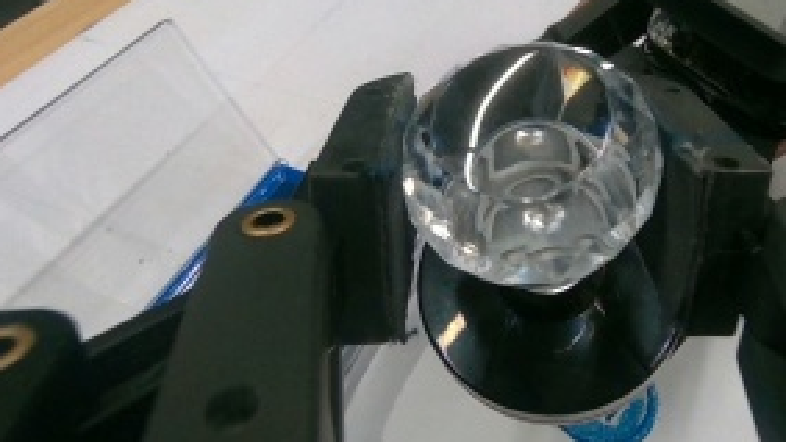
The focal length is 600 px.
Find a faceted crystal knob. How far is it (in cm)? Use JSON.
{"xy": [531, 154], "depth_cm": 9.3}
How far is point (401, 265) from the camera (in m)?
0.090
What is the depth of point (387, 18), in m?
0.416
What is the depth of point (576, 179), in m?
0.089
